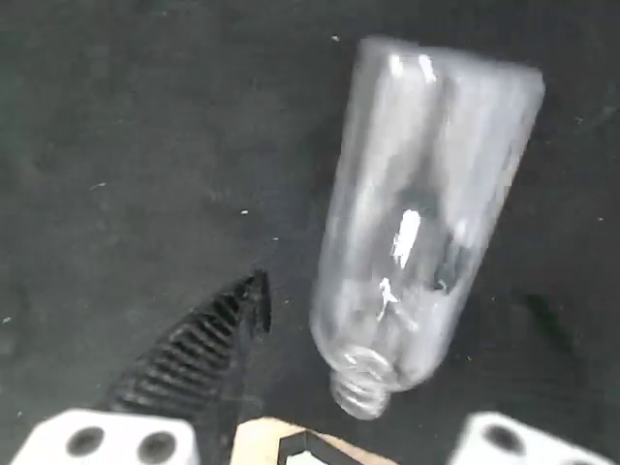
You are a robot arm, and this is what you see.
Please compute the straight-line distance between pixel (560, 21) and pixel (115, 110). Use cm. Just the number. Answer: 13.6
Camera distance of pixel (273, 397)? Use cm. Just the number. Answer: 17.5
Pixel (75, 208) — depth? Use cm. Just the number. Answer: 15.2
How far away does pixel (560, 21) sit from the point where this was shot? Use cm. Just the number. Answer: 12.6
Checking: how far is pixel (120, 265) from pixel (469, 87)? Use cm. Just the number. Answer: 12.8
How far away does pixel (120, 265) sit from the point where this was shot? Use cm. Just the number. Answer: 15.8
Estimate depth: pixel (469, 87). Use cm. Just the number. Answer: 11.5
In this picture, how far from the camera is pixel (139, 172)? Use cm. Just the number. Answer: 14.7
